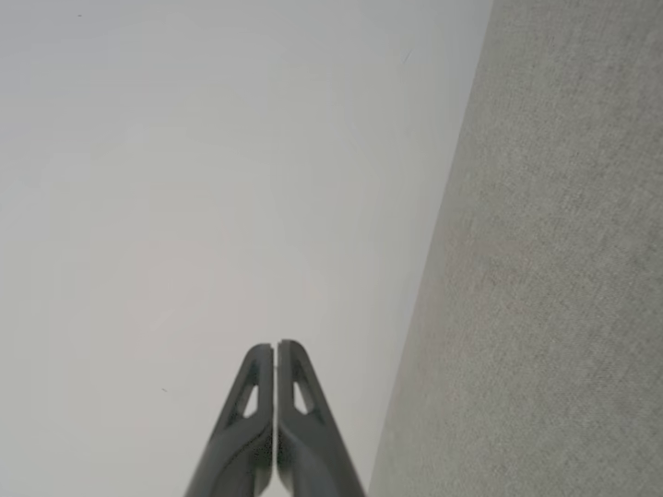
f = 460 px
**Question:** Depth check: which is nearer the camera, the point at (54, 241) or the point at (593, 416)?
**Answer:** The point at (593, 416).

